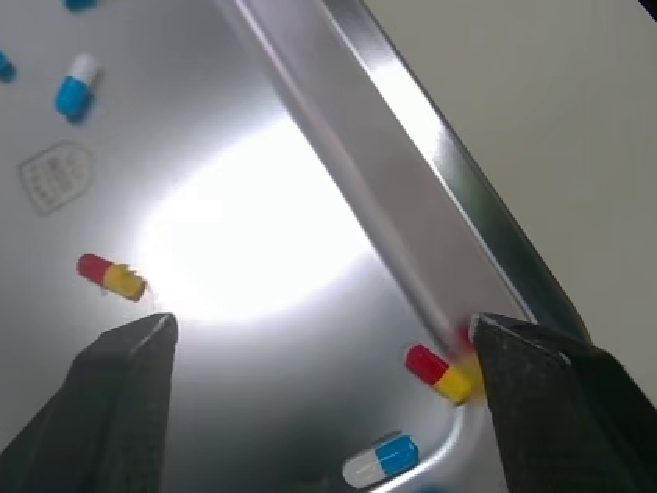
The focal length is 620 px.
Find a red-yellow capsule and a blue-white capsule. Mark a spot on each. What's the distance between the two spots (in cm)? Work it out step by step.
Red-yellow capsule: pixel (442, 373), depth ≈ 16.6 cm
Blue-white capsule: pixel (381, 459), depth ≈ 16.3 cm
Offset in the image plane ≈ 2.8 cm
Depth offset = 16.6 - 16.3 = 0.3 cm
Straight-line distance = √(offset in the image plane² + depth offset²) = √(2.8² + 0.3²) = 2.8 cm
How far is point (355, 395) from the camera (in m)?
0.17
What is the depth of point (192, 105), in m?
0.19
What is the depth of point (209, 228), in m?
0.18
